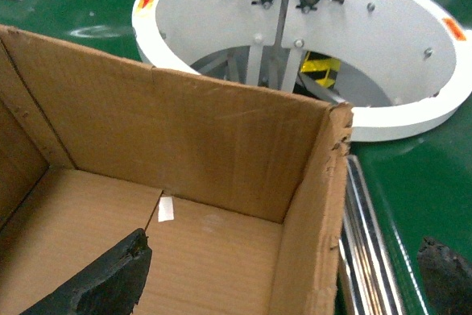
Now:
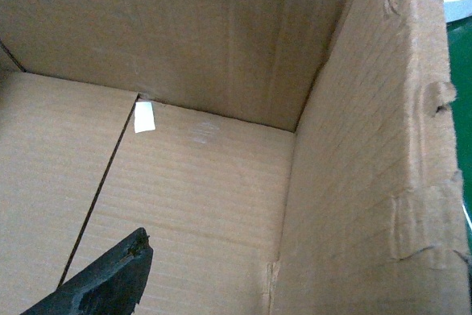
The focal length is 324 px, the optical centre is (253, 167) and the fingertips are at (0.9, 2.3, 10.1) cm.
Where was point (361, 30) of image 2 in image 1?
[315, 178]
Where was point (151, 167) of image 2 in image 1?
[168, 250]
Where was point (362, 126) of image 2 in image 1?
[307, 244]
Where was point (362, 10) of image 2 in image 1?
[316, 165]
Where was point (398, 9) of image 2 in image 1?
[325, 182]
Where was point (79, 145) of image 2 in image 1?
[115, 230]
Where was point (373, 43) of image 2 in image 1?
[316, 193]
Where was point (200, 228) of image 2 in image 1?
[204, 301]
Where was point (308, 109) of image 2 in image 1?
[291, 211]
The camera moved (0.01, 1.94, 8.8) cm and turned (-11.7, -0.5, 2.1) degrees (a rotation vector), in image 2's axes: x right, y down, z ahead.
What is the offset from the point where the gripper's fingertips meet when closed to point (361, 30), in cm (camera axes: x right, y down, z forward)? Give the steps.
Same point in image 1: (315, 178)
Lens distortion: small
With the camera's turn undone = (315, 178) rotated by (11.7, 0.5, -2.1) degrees = (318, 109)
Disparity in y = 109 - 30 = 79 px
Pixels from centre = 109 - 167 = -58 px
Depth = (focal length * move down - pixels from centre * move ahead) / disparity = (324 * 1.94 - (-58) * 8.8) / 79 = (628.56 - (-510.4)) / 79 = 1138.96 / 79 = 14.4 cm
Right of the camera = (x - centre x) * depth / focal length = (361 - 253) * 14.4 / 324 = 4.8 cm
Down from the camera = (y - centre y) * depth / focal length = (30 - 167) * 14.4 / 324 = -6.1 cm
Offset = (right, down, depth) - fingertips = (4.8, -6.1, 14.4) - (0.9, 2.3, 10.1) = (3.9, -8.4, 4.3) cm
Between the fingers? no
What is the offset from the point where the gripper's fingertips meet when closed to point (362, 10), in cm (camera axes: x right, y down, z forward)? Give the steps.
Same point in image 1: (316, 165)
Lens distortion: small
With the camera's turn undone = (316, 165) rotated by (11.7, 0.5, -2.1) degrees = (319, 95)
Disparity in y = 95 - 10 = 85 px
Pixels from centre = 95 - 167 = -72 px
Depth = (focal length * move down - pixels from centre * move ahead) / disparity = (324 * 1.94 - (-72) * 8.8) / 85 = (628.56 - (-633.6)) / 85 = 1262.16 / 85 = 14.8 cm
Right of the camera = (x - centre x) * depth / focal length = (362 - 253) * 14.8 / 324 = 5.0 cm
Down from the camera = (y - centre y) * depth / focal length = (10 - 167) * 14.8 / 324 = -7.2 cm
Offset = (right, down, depth) - fingertips = (5.0, -7.2, 14.8) - (0.9, 2.3, 10.1) = (4.1, -9.5, 4.7) cm
Between the fingers? no
